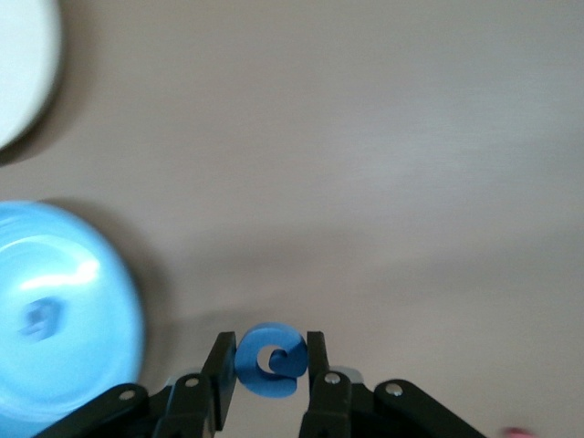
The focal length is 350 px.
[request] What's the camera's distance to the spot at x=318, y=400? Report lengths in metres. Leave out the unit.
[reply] 0.104
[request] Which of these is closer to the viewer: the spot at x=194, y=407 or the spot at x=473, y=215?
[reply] spot at x=194, y=407
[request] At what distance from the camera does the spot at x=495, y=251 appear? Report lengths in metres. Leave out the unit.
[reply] 0.252
